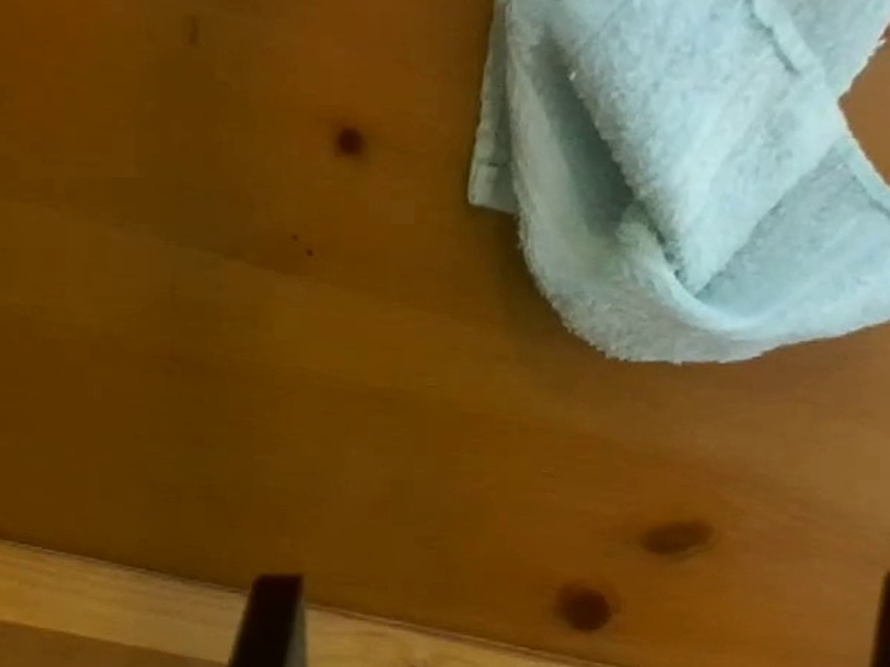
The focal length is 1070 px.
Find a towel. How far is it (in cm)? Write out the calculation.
Pixel: (723, 240)
Edge pixels: (474, 153), (863, 153)
Span in pixels = 863 − 474 = 389 px
Actual span ≈ 12.6 cm
Depth = focal length × actual span ÷ span in pixels = 1070 × 12.6 ÷ 389 = 34.7 cm
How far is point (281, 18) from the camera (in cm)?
33.5
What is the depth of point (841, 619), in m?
0.509
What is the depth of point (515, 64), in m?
0.318
